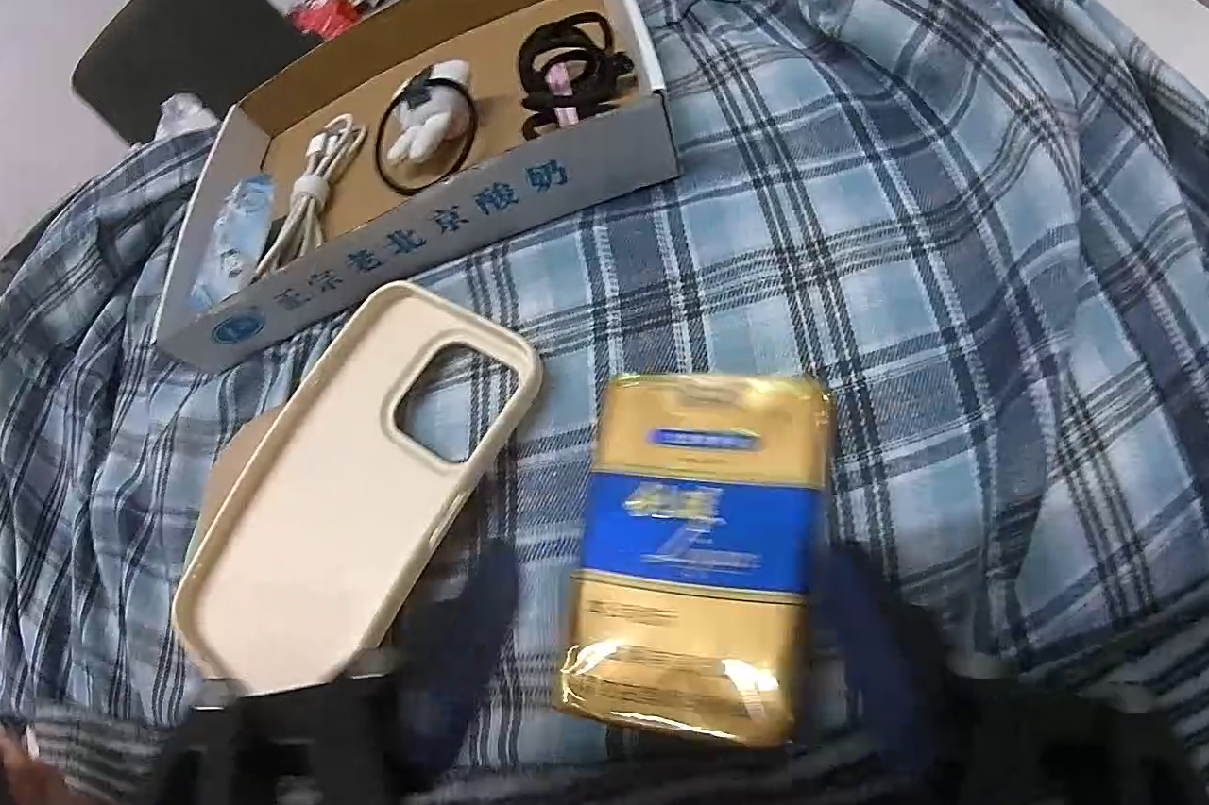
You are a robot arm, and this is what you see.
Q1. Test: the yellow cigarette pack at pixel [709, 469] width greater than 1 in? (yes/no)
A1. Yes

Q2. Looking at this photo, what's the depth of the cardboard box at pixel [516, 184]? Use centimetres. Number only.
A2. 17.8

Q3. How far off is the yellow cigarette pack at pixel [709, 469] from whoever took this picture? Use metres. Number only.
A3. 0.123

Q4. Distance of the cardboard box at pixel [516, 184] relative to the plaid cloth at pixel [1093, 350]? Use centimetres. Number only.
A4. 19.0

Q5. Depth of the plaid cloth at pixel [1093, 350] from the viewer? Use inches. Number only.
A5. 5.5

